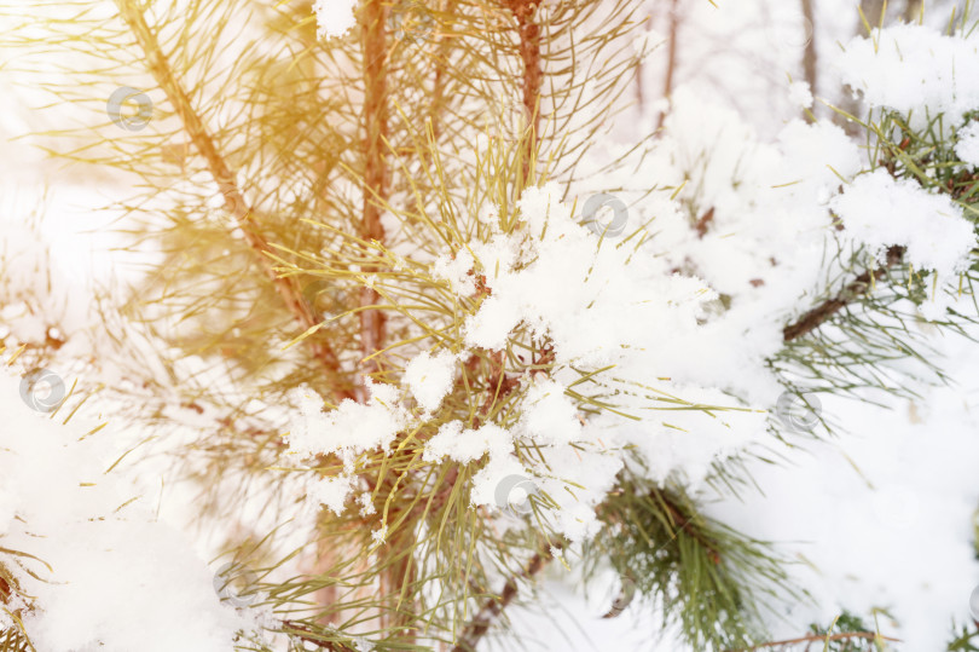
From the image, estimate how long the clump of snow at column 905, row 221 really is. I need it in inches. around 3.6 inches
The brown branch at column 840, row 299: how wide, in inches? around 0.5 inches
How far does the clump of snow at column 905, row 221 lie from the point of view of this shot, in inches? around 17.7 inches
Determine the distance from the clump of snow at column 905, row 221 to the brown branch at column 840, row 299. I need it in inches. around 4.0 inches
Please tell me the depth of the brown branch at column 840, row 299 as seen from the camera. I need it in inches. around 21.2 inches
